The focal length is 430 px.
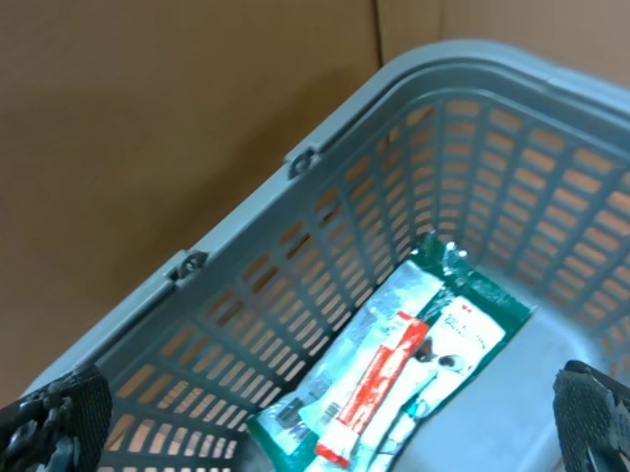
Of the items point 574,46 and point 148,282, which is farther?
point 574,46

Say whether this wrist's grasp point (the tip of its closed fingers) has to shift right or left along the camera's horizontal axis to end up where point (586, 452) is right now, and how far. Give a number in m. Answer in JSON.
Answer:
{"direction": "right", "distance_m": 0.046}

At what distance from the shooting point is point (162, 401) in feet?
1.032

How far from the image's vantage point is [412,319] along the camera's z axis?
0.426 metres

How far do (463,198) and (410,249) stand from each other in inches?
3.82

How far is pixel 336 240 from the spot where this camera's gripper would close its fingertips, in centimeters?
27.4

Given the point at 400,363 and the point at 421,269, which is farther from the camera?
the point at 421,269

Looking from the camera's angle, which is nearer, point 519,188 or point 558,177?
point 558,177

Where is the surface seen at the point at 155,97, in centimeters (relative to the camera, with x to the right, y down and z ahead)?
(-12.4, -10.8, 33.6)

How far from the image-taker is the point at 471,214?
1.384 ft

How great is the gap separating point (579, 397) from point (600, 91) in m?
0.261

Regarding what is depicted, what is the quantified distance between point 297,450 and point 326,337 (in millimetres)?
112

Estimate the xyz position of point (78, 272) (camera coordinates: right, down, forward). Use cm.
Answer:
(-20.2, 3.1, 37.1)

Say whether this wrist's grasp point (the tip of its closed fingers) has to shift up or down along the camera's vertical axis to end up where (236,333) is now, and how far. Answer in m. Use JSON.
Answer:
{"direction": "down", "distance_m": 0.043}

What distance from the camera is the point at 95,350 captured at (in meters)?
0.251

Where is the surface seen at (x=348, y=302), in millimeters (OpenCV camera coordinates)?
(35, 69, 446)

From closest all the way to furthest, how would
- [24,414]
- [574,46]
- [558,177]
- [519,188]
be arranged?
[24,414], [558,177], [519,188], [574,46]

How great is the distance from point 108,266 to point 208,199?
0.109 m

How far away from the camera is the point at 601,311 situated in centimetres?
37.4

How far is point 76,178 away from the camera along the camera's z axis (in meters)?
0.328

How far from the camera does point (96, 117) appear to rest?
313 mm

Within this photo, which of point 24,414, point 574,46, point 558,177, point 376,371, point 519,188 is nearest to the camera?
point 24,414

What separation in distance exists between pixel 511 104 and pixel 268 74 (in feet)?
0.705

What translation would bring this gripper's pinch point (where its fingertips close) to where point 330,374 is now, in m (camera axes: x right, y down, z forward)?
(0.013, 0.108, 0.340)

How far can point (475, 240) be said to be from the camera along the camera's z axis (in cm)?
45.0

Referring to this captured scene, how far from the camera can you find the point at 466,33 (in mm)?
525

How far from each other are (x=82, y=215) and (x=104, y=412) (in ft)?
0.969
